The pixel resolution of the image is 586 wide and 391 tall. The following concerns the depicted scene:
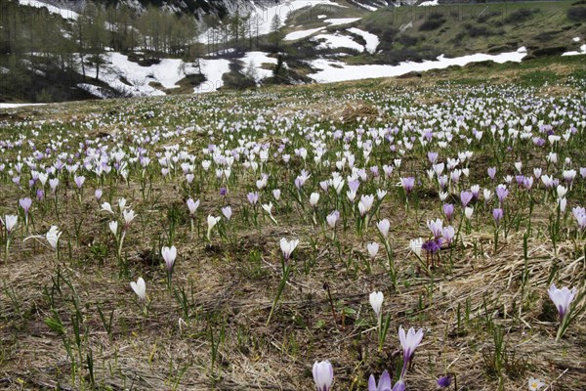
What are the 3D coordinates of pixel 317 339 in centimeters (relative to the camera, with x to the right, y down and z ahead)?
(13, 74, 207)

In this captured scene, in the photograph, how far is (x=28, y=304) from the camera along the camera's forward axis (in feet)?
8.11

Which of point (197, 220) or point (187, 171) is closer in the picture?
point (197, 220)

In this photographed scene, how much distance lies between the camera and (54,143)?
34.6 ft

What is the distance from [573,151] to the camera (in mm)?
5949

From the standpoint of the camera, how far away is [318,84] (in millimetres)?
38156

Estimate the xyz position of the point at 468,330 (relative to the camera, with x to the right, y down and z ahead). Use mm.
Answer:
(862, 665, 1993)

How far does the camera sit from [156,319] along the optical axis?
2270 mm

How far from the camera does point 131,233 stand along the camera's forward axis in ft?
12.7

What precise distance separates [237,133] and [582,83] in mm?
15019

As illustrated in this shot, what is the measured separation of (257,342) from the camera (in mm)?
2047

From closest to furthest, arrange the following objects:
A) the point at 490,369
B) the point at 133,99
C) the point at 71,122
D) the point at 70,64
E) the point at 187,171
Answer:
1. the point at 490,369
2. the point at 187,171
3. the point at 71,122
4. the point at 133,99
5. the point at 70,64

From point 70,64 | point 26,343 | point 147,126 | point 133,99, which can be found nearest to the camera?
point 26,343

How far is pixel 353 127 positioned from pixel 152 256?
26.1ft

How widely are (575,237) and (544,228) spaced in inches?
23.0

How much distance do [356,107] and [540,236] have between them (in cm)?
936

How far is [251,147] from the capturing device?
736cm

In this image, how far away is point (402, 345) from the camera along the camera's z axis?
1.50 m

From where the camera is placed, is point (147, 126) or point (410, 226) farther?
point (147, 126)

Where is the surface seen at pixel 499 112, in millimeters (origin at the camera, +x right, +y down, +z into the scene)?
(5359, -2141, 10516)

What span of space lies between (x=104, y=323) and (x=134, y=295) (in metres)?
0.52

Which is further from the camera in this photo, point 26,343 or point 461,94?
point 461,94

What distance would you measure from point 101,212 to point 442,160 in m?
4.66
